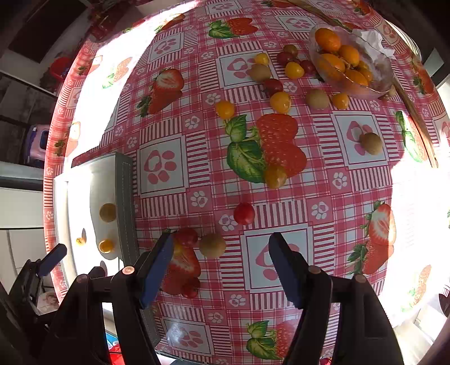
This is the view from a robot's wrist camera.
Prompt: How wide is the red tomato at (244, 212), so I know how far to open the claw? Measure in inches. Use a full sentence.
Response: In reality, the red tomato at (244, 212) is 0.8in wide.

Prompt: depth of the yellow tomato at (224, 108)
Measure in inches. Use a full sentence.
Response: The yellow tomato at (224, 108) is at a depth of 6.8in.

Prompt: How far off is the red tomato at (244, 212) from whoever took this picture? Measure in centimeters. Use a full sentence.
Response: From the lens, the red tomato at (244, 212) is about 16.0cm away.

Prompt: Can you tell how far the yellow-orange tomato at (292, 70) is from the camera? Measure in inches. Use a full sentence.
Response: In camera coordinates, the yellow-orange tomato at (292, 70) has a depth of 6.2in.

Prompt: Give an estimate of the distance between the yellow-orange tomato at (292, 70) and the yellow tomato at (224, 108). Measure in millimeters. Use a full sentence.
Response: The yellow tomato at (224, 108) lies at a distance from the yellow-orange tomato at (292, 70) of about 100mm.

